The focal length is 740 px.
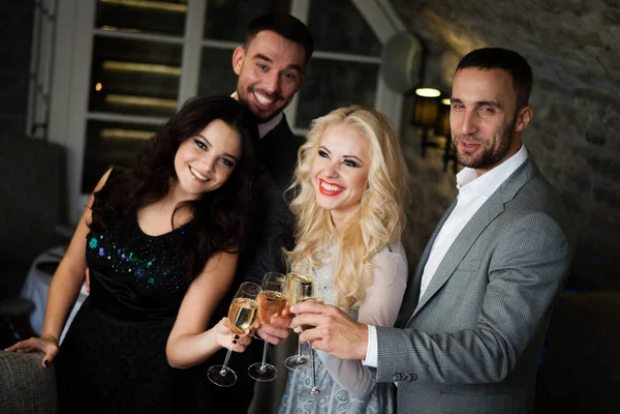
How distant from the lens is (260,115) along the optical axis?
299cm

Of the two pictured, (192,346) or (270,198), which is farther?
(270,198)

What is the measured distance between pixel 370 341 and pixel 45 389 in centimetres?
106

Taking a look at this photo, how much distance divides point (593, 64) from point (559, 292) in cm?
142

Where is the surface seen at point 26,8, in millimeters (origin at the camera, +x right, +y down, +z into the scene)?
(-2152, -1501, 5652)

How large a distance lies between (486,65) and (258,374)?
116cm

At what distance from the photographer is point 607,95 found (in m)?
3.15

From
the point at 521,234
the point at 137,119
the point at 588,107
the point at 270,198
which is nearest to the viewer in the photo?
the point at 521,234

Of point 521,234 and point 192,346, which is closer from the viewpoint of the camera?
point 521,234

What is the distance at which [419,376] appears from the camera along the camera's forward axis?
1934 mm

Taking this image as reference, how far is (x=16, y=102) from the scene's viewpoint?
18.7 feet

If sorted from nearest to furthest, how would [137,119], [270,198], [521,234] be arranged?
[521,234], [270,198], [137,119]

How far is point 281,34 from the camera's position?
3053 mm

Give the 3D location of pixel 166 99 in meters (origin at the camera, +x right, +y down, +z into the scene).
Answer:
(-1.05, -0.79, 5.47)

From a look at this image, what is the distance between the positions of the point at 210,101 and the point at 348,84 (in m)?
3.28

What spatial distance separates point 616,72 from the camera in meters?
2.98

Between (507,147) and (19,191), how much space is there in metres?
3.76

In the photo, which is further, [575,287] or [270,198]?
[575,287]

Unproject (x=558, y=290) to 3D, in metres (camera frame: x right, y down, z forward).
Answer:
(0.67, 0.22, 2.01)

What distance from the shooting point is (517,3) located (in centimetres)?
340

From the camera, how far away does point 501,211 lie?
2.07 metres

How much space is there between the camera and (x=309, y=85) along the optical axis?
18.5 ft

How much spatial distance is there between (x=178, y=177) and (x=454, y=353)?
3.92 feet
